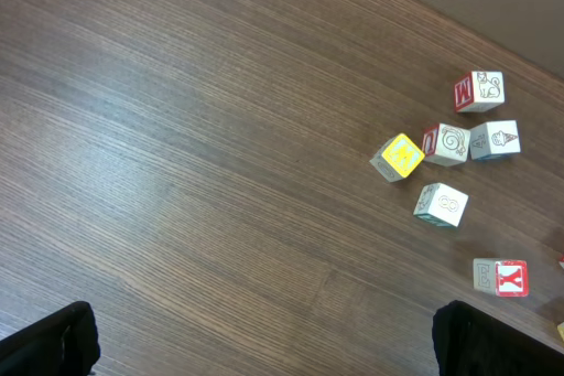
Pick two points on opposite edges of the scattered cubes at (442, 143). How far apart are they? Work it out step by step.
True size ≈ 3.8 cm
Opposite edges: (424, 139), (467, 150)
Apparent size = sqrt((467 - 424)^2 + (150 - 139)^2) = 44 px
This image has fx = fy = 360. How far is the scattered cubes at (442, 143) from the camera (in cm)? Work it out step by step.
Depth = focal length * true size / apparent size = 360 * 3.8 / 44 = 31.1 cm
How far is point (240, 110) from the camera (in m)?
0.338
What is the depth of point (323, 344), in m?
0.320
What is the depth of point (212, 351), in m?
0.311
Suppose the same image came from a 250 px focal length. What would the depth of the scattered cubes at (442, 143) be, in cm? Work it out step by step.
Depth = focal length * true size / apparent size = 250 * 3.8 / 44 = 21.6 cm
